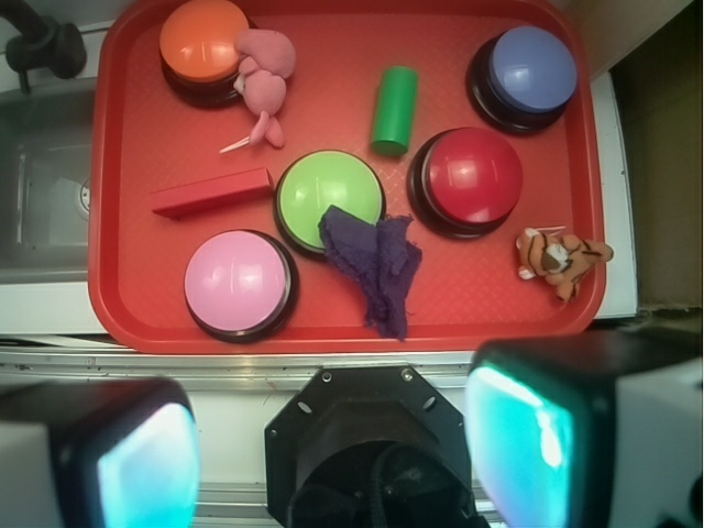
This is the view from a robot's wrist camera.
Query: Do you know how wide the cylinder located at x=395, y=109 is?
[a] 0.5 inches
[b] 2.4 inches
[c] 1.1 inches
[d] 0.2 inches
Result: [c]
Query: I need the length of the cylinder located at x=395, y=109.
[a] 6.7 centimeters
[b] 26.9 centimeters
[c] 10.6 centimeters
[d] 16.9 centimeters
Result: [a]
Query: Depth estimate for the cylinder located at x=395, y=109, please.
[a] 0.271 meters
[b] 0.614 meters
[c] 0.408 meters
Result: [a]
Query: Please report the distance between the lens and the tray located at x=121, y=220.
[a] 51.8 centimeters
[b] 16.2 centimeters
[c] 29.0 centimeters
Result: [c]
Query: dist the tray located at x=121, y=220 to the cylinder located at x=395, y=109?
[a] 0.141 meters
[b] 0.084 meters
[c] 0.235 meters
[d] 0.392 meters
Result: [c]
